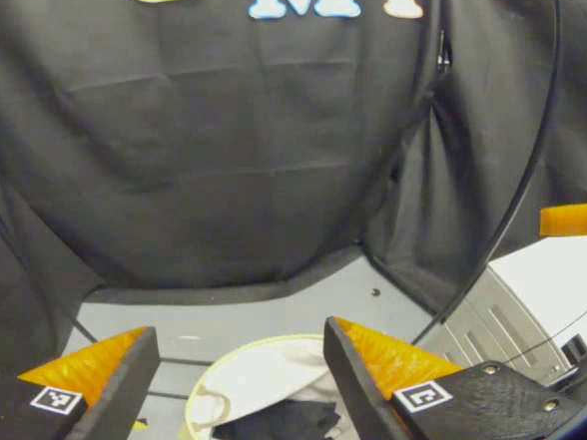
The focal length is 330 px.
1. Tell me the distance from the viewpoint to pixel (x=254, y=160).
~39.7in
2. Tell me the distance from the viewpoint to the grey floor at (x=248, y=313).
~45.8in
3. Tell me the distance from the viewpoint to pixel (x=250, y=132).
~37.3in
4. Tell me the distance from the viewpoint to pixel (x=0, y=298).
~25.2in
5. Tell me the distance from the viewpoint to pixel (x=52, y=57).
~23.9in
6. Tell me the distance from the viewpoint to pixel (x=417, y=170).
~50.5in
